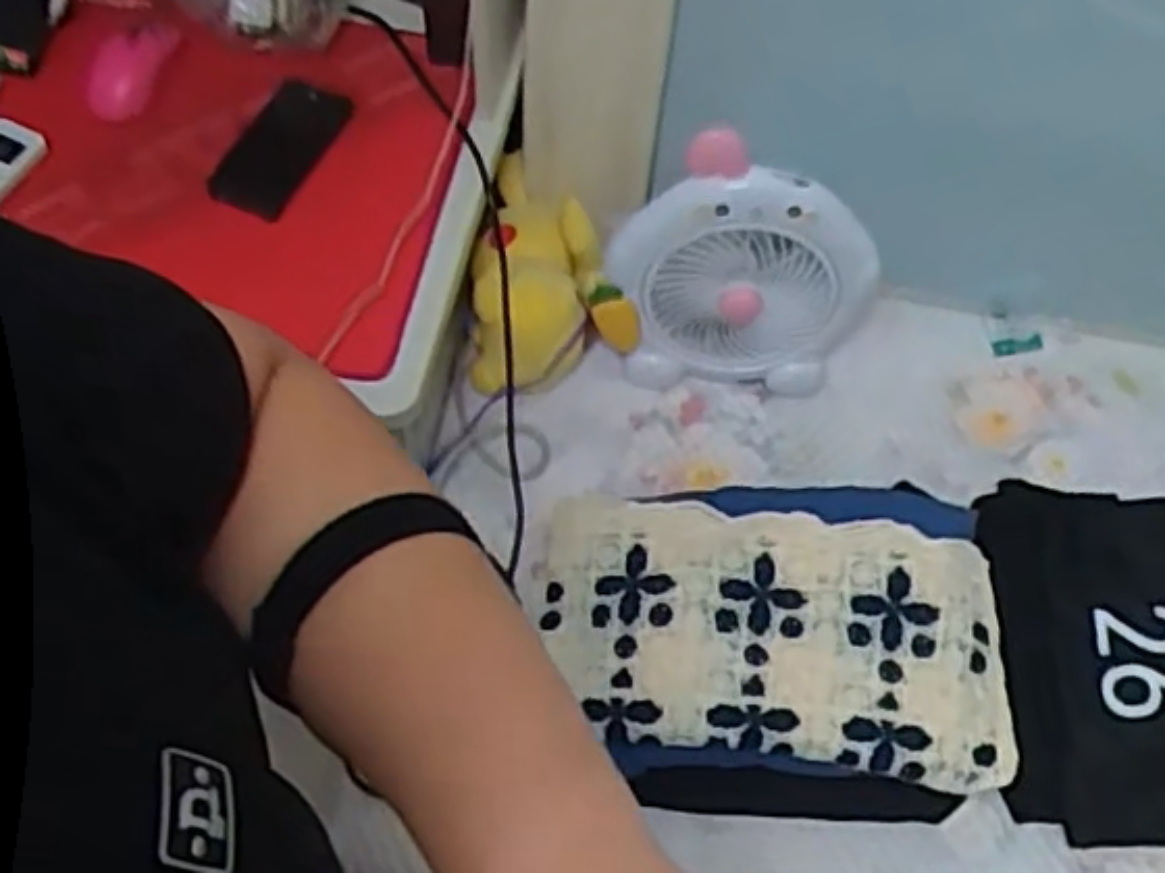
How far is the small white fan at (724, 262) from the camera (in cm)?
118.5
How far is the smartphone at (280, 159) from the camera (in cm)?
114.0
